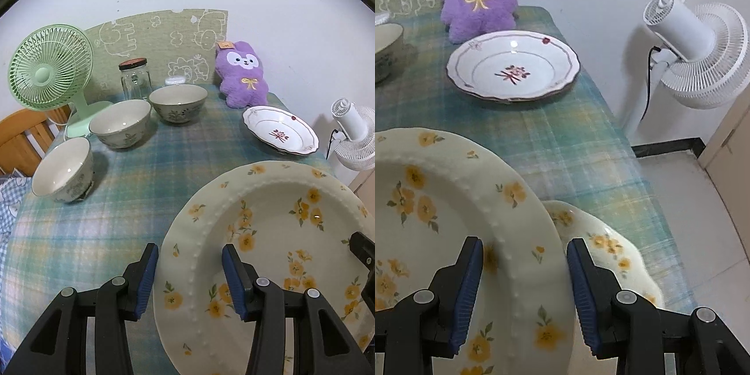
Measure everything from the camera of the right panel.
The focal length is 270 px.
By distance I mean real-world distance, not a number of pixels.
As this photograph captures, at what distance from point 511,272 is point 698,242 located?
1.167 meters

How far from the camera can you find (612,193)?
0.273 metres

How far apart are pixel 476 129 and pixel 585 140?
12.7 centimetres

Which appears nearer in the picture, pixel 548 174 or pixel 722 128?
pixel 548 174

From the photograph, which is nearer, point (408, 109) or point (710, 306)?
point (408, 109)

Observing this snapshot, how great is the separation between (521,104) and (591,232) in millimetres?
204

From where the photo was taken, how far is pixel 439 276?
3.21 inches

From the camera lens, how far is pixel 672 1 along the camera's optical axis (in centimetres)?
42.2

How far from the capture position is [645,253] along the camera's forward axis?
244mm

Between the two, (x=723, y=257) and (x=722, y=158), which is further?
(x=722, y=158)

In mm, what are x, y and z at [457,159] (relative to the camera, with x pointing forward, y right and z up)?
(133, -54, 14)

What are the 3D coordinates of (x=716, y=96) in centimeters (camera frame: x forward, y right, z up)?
(49.7, 34.2, 19.0)

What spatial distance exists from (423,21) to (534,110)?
36.9cm

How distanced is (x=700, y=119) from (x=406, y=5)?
3.951 ft

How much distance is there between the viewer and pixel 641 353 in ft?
0.187

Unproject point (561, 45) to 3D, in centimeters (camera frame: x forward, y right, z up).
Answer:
(36.0, 0.3, 20.6)

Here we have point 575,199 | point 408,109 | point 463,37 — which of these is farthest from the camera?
point 463,37

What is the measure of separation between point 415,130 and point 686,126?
1235 millimetres

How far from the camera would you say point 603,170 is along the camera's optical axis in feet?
0.940

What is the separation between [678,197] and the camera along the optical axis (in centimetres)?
117.3

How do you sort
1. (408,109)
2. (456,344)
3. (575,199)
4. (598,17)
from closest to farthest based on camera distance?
(456,344) < (575,199) < (408,109) < (598,17)

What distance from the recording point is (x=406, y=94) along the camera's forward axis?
319 mm

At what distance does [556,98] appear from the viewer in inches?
13.40
